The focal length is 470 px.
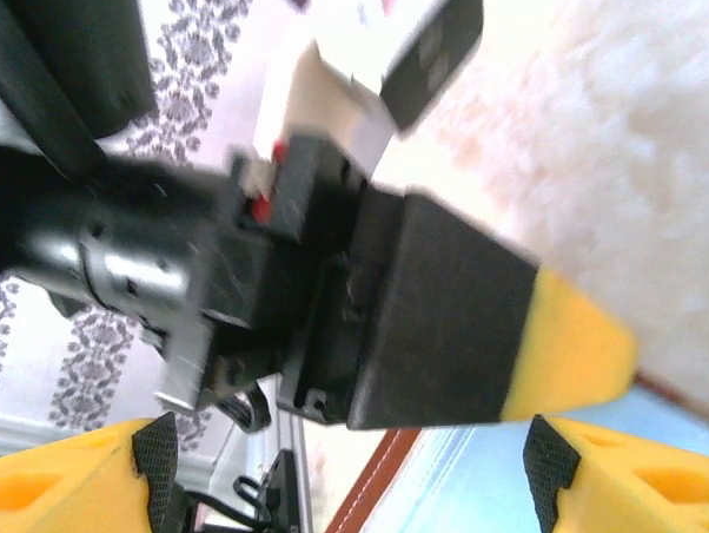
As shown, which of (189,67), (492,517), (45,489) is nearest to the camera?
(45,489)

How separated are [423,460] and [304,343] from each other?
149mm

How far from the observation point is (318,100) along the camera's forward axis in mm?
130

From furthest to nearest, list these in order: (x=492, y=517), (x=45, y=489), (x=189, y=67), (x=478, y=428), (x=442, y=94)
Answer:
(x=189, y=67)
(x=442, y=94)
(x=478, y=428)
(x=492, y=517)
(x=45, y=489)

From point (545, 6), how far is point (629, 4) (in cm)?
7.4

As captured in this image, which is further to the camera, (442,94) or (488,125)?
(442,94)

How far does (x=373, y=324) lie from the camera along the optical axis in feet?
0.353

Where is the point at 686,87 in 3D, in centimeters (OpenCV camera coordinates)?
(11.9, -6.4, 16.7)

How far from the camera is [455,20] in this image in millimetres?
127

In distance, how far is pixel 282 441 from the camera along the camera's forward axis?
1.421 ft

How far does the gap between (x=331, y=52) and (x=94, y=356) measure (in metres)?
0.544

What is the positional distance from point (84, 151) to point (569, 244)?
180mm

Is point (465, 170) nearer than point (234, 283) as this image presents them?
No

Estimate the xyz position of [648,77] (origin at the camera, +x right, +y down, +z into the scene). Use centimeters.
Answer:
(11.7, -7.5, 18.4)

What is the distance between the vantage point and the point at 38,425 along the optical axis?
1.836ft

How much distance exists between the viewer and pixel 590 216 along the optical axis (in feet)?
0.617

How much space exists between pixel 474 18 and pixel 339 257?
8.1 centimetres

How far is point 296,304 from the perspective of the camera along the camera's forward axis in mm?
112

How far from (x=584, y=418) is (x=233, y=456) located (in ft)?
1.761

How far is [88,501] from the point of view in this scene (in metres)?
0.065

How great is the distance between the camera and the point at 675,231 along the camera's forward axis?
15.3 cm

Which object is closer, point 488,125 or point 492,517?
point 492,517

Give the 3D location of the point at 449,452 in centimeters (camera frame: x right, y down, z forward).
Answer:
(4.5, 8.8, 21.9)
